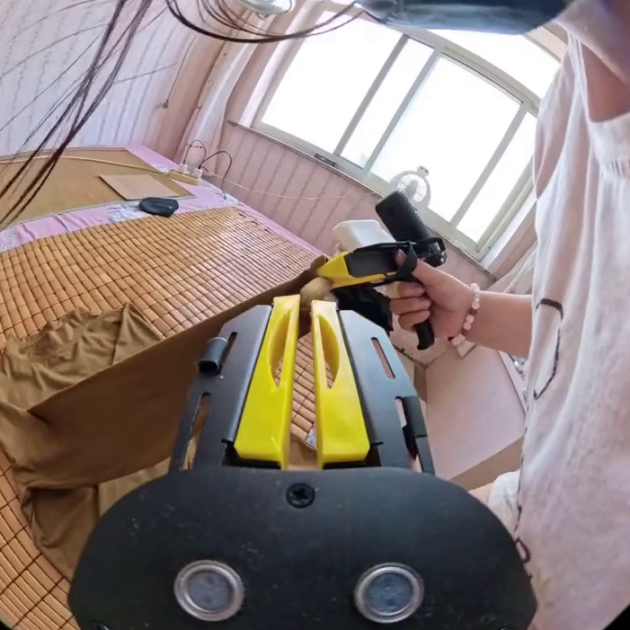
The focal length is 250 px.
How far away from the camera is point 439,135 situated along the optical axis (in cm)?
117.5

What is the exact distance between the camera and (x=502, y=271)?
1.30 meters

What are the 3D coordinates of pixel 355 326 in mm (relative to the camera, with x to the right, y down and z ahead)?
(16, 5, 101)

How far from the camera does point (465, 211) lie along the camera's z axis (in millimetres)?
1336

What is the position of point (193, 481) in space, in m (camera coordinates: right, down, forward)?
(-0.028, 0.039, 0.048)

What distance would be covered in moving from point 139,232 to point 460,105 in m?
1.78

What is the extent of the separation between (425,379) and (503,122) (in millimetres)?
1776

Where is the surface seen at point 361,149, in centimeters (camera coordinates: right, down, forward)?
(30.2, -103.7, 136.7)

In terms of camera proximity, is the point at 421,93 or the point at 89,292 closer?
the point at 89,292

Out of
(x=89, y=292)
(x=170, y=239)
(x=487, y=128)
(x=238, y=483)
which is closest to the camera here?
(x=238, y=483)

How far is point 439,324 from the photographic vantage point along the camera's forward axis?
278 millimetres

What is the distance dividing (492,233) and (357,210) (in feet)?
2.95

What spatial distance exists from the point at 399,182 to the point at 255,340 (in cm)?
160.8

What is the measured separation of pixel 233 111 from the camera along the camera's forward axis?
4.267 feet

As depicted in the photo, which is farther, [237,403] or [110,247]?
[110,247]

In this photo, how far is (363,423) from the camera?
70 mm

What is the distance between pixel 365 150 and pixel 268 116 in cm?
74.3

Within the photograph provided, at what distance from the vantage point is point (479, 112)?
3.324 ft

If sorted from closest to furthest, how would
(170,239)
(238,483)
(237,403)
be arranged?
(238,483)
(237,403)
(170,239)

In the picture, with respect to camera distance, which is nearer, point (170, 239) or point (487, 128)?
point (170, 239)

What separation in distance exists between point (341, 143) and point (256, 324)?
168.8cm

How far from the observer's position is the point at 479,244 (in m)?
1.40

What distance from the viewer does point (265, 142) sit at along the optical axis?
1.38 metres
